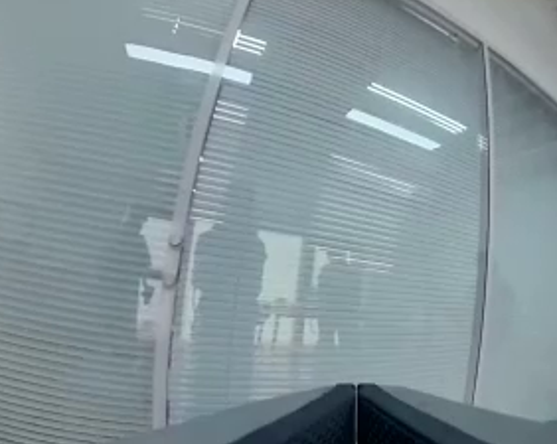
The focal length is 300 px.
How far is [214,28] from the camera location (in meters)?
0.815

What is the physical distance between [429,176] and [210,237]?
2.373 feet

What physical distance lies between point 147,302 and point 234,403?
328 mm

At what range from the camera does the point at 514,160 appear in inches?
40.95

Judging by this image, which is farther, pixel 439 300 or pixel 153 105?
pixel 439 300

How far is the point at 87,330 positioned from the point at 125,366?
0.119 m

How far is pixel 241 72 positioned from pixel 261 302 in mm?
634

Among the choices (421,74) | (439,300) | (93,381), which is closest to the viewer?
(93,381)

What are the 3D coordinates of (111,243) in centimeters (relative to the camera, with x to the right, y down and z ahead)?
(-39.5, 4.7, 69.0)

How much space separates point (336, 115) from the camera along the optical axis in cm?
86.6

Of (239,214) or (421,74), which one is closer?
(239,214)

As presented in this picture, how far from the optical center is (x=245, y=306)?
2.428ft

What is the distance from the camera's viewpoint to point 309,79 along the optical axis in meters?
0.862

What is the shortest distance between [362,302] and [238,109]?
25.24 inches

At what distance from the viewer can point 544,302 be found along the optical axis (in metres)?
0.993

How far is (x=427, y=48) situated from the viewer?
1.004m

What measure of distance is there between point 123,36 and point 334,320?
0.974 metres

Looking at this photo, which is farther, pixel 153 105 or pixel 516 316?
pixel 516 316

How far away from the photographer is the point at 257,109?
81.6 cm

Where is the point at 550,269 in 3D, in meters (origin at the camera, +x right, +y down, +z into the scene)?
(1.271, 0.217, 1.028)

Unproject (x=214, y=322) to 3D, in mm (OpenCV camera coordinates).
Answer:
(-162, 243, 719)

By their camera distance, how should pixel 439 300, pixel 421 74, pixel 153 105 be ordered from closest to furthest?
pixel 153 105
pixel 439 300
pixel 421 74

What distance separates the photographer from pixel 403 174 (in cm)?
89.5
